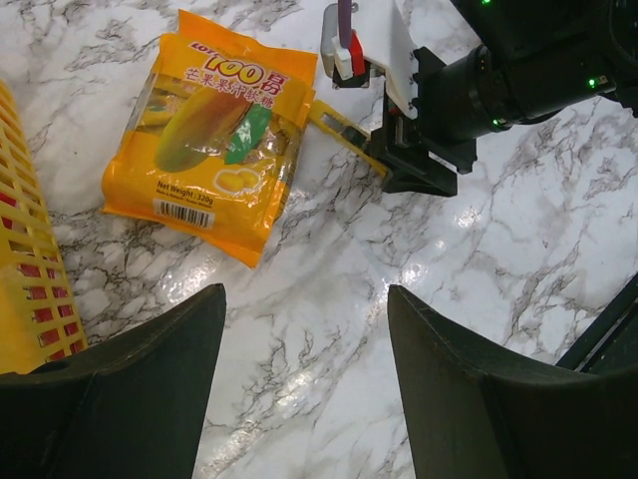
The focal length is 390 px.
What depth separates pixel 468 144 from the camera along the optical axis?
1.021 feet

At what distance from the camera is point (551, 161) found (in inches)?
17.98

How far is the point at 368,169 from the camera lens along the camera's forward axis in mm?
403

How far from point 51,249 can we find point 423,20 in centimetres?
43.2

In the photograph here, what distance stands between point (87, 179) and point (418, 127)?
0.285 metres

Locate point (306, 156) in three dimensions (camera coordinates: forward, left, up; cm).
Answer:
(38.9, 1.5, 8.8)

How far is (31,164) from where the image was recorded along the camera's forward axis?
1.041 feet

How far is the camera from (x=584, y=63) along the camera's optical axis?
208 mm

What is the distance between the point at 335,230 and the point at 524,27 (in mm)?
233

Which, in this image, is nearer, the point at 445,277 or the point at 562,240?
the point at 445,277

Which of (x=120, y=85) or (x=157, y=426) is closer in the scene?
(x=157, y=426)

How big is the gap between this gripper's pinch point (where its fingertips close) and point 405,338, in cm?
4.5

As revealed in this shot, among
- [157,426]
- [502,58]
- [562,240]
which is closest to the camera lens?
[157,426]

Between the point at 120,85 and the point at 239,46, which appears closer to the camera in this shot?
the point at 239,46

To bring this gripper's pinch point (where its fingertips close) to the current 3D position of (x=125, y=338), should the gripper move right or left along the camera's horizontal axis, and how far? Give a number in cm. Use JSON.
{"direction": "left", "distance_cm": 4.1}

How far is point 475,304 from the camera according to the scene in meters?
0.419

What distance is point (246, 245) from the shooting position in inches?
12.69

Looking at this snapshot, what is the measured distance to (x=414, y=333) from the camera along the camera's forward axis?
0.108m

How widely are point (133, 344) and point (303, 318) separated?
0.963ft

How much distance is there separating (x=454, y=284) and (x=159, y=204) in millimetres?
299

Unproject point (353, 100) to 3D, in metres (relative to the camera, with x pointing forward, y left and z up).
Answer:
(0.405, -0.033, 0.150)

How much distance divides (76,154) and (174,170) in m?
0.122

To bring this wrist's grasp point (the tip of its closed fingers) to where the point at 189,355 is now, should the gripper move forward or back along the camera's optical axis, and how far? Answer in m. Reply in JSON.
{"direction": "back", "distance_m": 0.039}

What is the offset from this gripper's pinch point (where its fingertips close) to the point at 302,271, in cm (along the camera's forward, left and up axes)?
(23.0, 1.2, -0.8)

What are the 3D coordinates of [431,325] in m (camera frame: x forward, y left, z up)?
(0.100, -0.028, -0.021)

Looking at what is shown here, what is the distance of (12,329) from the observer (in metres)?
0.205

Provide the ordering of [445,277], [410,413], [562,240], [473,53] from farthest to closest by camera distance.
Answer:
1. [562,240]
2. [445,277]
3. [473,53]
4. [410,413]
